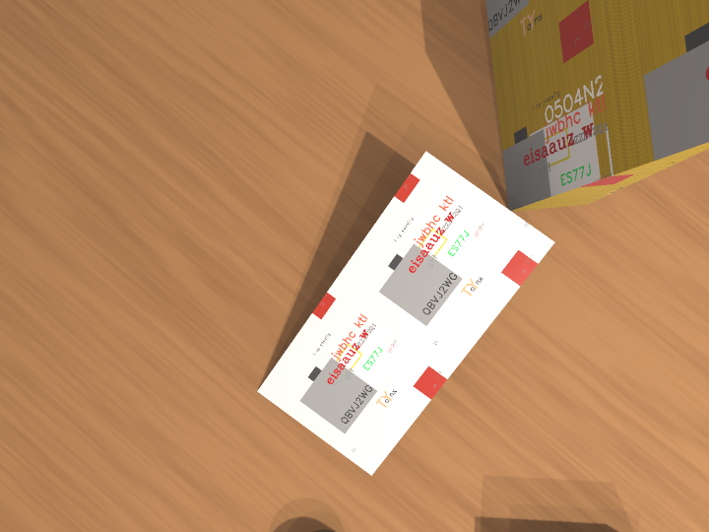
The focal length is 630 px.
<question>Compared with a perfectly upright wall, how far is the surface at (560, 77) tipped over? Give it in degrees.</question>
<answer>16</answer>
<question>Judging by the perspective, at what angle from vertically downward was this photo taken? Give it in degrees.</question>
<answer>4</answer>
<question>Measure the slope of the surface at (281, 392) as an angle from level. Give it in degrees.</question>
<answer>16</answer>
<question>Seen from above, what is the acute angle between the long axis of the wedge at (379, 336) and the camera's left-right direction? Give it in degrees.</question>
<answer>54</answer>
